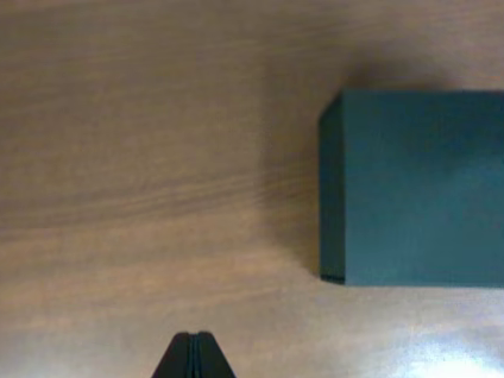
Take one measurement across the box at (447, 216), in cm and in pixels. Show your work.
Physical size ≈ 17.7 cm
Opposite edges: (447, 92), (447, 285)
Size in pixels = 285 - 92 = 193 px
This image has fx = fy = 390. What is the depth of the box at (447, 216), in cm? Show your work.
Depth = focal length × physical size / size in pixels = 390 × 17.7 / 193 = 35.8 cm
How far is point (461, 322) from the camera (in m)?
0.42
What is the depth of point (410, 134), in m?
0.35
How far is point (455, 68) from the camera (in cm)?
44.1
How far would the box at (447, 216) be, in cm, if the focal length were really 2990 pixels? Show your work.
Depth = focal length × physical size / size in pixels = 2990 × 17.7 / 193 = 274.2 cm
